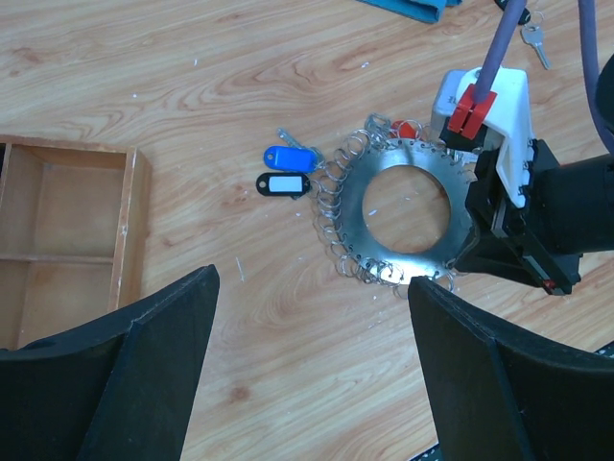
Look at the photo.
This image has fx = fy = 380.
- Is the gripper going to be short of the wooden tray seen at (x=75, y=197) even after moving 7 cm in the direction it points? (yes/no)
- yes
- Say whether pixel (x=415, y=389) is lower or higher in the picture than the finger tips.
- lower
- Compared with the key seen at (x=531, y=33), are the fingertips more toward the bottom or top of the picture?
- bottom
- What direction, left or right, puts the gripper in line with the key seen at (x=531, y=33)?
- right
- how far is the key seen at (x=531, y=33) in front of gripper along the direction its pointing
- about 35.6 cm
